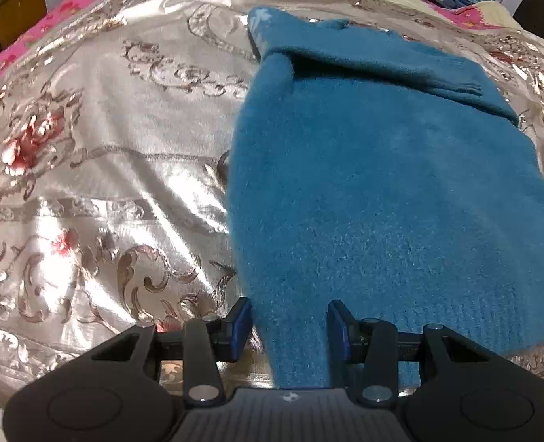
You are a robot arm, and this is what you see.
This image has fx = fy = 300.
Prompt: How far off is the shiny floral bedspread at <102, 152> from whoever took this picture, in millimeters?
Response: 203 mm

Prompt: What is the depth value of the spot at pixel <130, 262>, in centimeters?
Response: 16.4 cm

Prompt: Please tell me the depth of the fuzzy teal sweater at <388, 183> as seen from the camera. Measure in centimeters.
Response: 21.0 cm

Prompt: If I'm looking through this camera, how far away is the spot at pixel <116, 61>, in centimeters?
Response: 27.7 cm

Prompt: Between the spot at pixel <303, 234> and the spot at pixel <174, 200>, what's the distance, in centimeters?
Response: 8.6 cm

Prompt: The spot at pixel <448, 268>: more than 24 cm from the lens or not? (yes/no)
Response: no

